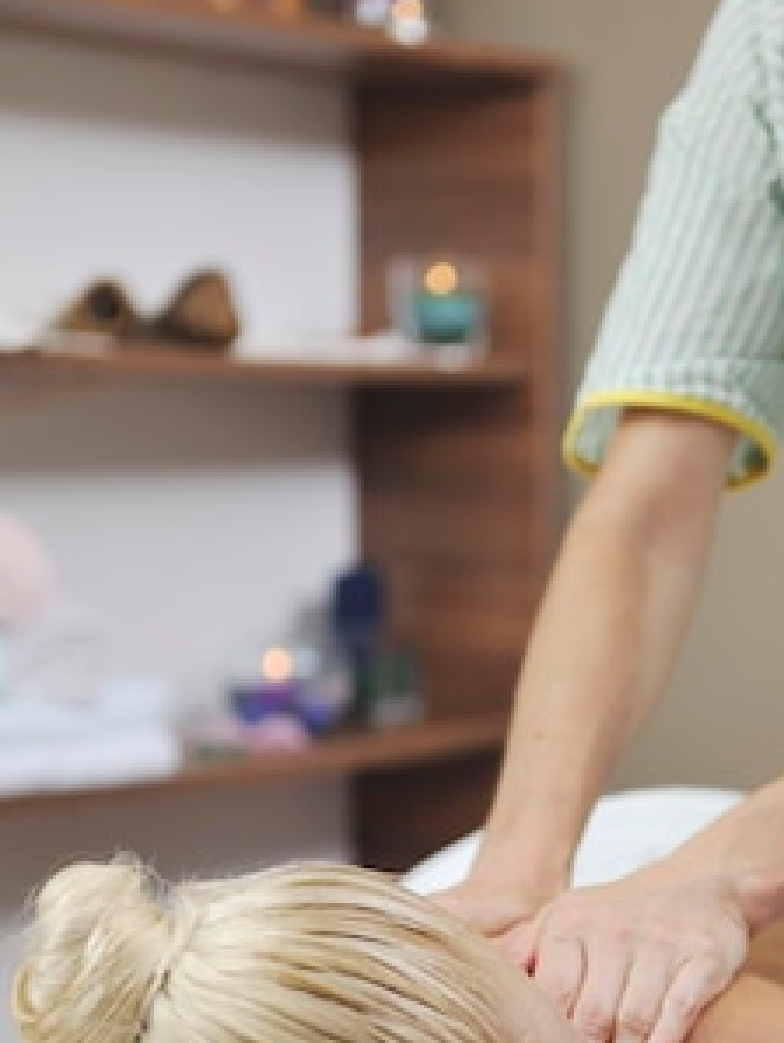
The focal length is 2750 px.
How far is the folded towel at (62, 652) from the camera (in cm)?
307.8
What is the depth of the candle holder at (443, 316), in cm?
370.5
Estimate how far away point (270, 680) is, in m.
3.53
